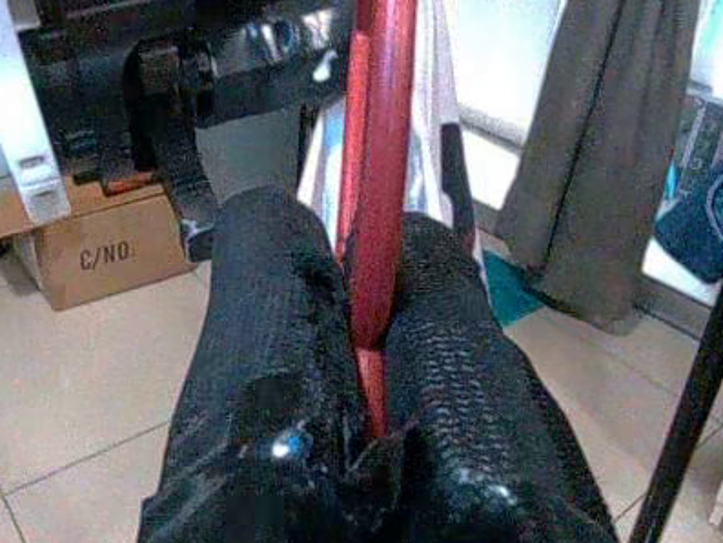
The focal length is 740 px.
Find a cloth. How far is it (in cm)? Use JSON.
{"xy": [581, 206], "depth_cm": 131.1}
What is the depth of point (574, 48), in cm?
125.1
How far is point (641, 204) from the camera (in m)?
1.262
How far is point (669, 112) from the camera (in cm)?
119.9
